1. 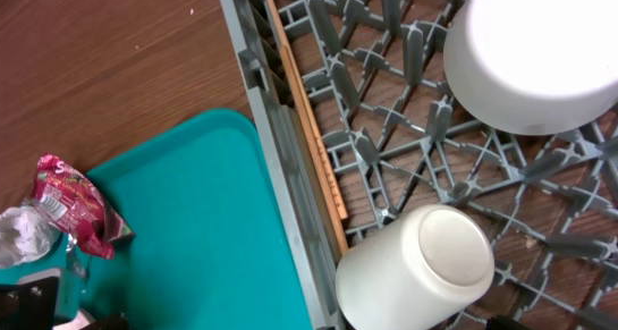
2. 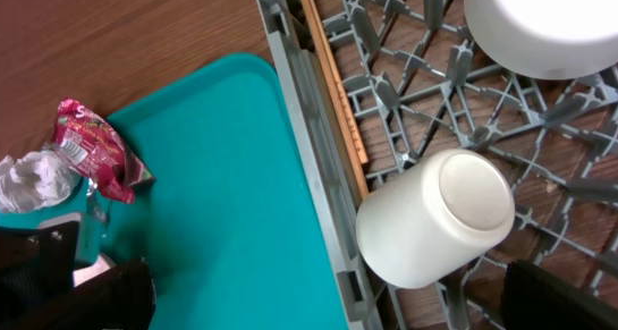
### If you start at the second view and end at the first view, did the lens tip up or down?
up

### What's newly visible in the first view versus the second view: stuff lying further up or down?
up

